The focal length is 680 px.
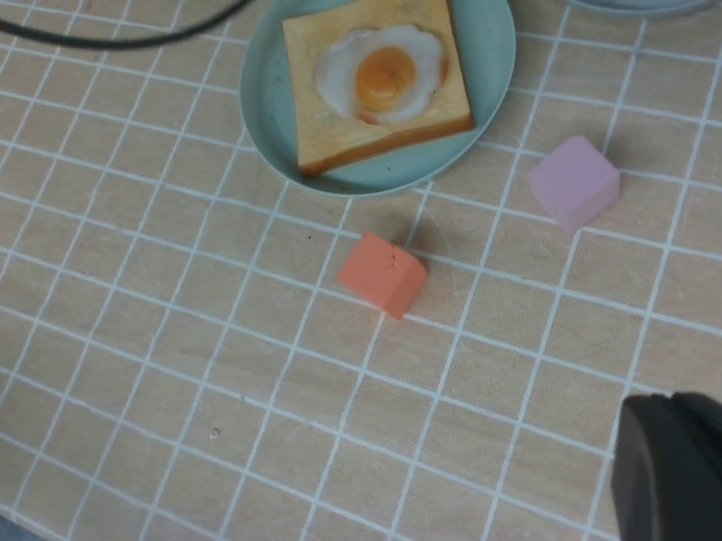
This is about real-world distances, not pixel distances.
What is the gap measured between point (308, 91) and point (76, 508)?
31.0cm

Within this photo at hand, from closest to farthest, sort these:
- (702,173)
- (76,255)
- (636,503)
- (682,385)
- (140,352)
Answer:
(636,503)
(682,385)
(702,173)
(140,352)
(76,255)

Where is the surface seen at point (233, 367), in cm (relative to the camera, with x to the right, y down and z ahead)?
(-8.1, 6.2, 43.9)

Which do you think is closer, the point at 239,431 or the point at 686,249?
the point at 686,249

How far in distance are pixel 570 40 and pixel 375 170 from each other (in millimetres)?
148

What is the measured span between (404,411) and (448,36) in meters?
0.236

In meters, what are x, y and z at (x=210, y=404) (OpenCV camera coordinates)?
(-0.095, 0.085, 0.437)

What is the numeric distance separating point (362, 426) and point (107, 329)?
0.649 feet

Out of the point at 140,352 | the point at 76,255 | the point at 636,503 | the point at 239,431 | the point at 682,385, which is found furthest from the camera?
the point at 76,255

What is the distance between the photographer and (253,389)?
431mm

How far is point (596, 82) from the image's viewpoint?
418 mm

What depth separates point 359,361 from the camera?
1.357 feet

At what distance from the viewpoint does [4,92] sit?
1.903 feet

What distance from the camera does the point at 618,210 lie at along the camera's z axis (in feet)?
1.277

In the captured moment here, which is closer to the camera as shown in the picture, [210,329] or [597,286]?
[597,286]

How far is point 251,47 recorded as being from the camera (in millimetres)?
482

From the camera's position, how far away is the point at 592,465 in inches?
13.93

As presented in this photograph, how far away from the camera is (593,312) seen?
377 mm

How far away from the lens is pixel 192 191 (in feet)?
1.609

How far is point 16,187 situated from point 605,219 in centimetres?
43.6

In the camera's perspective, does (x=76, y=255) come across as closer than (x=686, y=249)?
No

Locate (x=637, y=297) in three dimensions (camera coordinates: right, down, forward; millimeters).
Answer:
(153, 15, 371)

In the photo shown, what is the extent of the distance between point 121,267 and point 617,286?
0.332m
